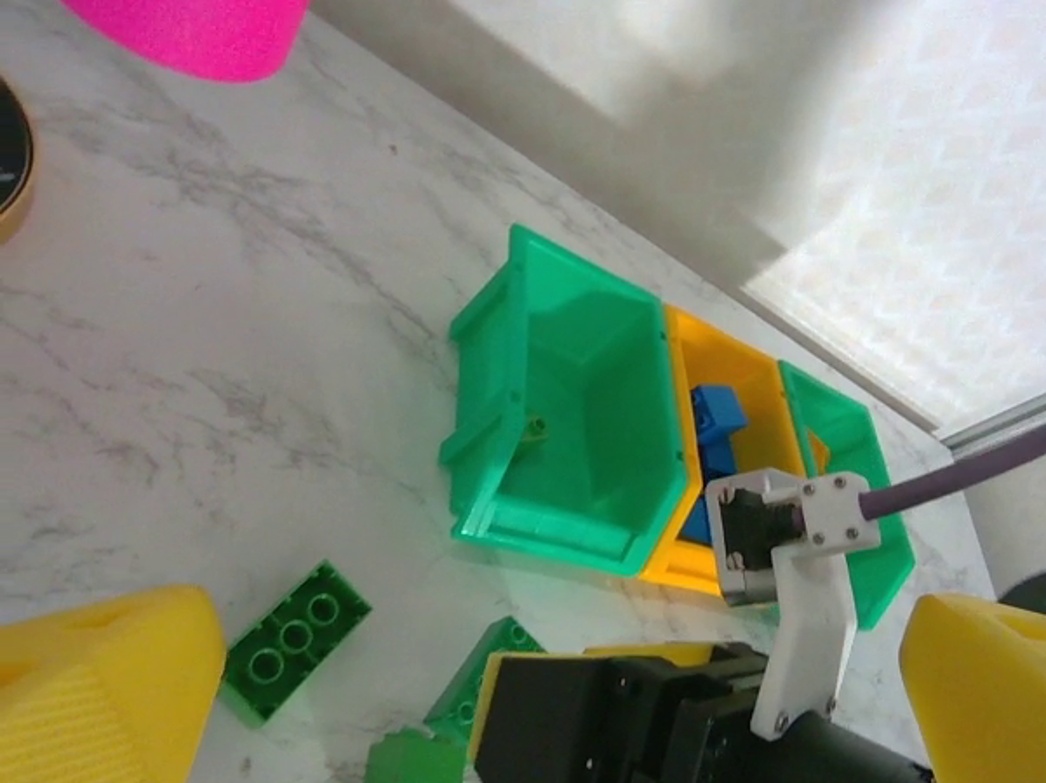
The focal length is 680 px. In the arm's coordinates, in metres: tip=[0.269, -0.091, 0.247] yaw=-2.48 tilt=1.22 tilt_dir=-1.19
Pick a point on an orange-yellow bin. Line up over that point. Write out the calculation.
Orange-yellow bin: at (705, 355)
Where the gripper would land: (177, 781)
Error right in the picture ≈ 0.250 m
Error up in the picture ≈ 0.288 m
Picture right, in the arm's axes = (cos(yaw), sin(yaw)) = (cos(-2.48), sin(-2.48)) = (-0.789, -0.614)
Picture up, in the arm's axes = (-sin(yaw), cos(yaw)) = (0.614, -0.789)
Move = error right × picture right + error up × picture up = 0.250 × (-0.789, -0.614) + 0.288 × (0.614, -0.789) = (-0.020, -0.381) m
Target = tip + move = (0.269, -0.091) + (-0.020, -0.381) = (0.249, -0.472) m
Length of the move = √((-0.020)² + (-0.381)²) = 0.382 m
Lined up before moving (within 0.02 m)? 0.382 ≥ 0.02, so no
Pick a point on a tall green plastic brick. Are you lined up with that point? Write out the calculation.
Tall green plastic brick: at (296, 635)
Where the gripper would land: (177, 781)
Error right in the picture ≈ 0.026 m
Error up in the picture ≈ 0.056 m
Picture right, in the arm's axes = (cos(yaw), sin(yaw)) = (cos(-2.48), sin(-2.48)) = (-0.789, -0.614)
Picture up, in the arm's axes = (-sin(yaw), cos(yaw)) = (0.614, -0.789)
Move = error right × picture right + error up × picture up = 0.026 × (-0.789, -0.614) + 0.056 × (0.614, -0.789) = (0.014, -0.060) m
Target = tip + move = (0.269, -0.091) + (0.014, -0.060) = (0.283, -0.151) m
Length of the move = √(0.014² + (-0.060)²) = 0.062 m
Lined up (within 0.02 m)? 0.062 ≥ 0.02, so no
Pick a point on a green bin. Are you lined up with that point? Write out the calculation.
Green bin: at (563, 456)
Where the gripper would land: (177, 781)
Error right in the picture ≈ 0.171 m
Error up in the picture ≈ 0.204 m
Picture right, in the arm's axes = (cos(yaw), sin(yaw)) = (cos(-2.48), sin(-2.48)) = (-0.789, -0.614)
Picture up, in the arm's axes = (-sin(yaw), cos(yaw)) = (0.614, -0.789)
Move = error right × picture right + error up × picture up = 0.171 × (-0.789, -0.614) + 0.204 × (0.614, -0.789) = (-0.010, -0.266) m
Target = tip + move = (0.269, -0.091) + (-0.010, -0.266) = (0.259, -0.357) m
Length of the move = √((-0.010)² + (-0.266)²) = 0.266 m
Lined up (within 0.02 m)? 0.266 ≥ 0.02, so no
